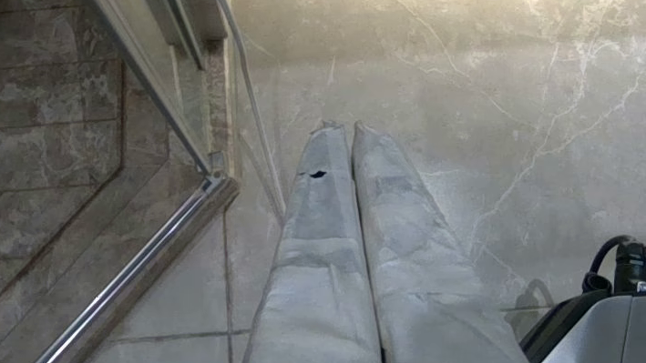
The floor located at x=487, y=92 sits 42.6 centimetres from the camera.
Pixel x=155, y=81 sits 26.4 centimetres from the camera.
The vector from pixel x=616, y=136 to the floor located at x=487, y=92 has a length of 9.1 centimetres.
From where the picture was taken, pixel x=95, y=217 is about 39.4 centimetres away.
Given pixel x=84, y=275 and pixel x=538, y=1, the farther one from the lens is pixel x=538, y=1.
Seen from the camera, pixel x=616, y=136 lies at a depth of 41.6 centimetres.
Pixel x=95, y=217 lies at a distance from pixel x=84, y=275 of about 3.9 centimetres.
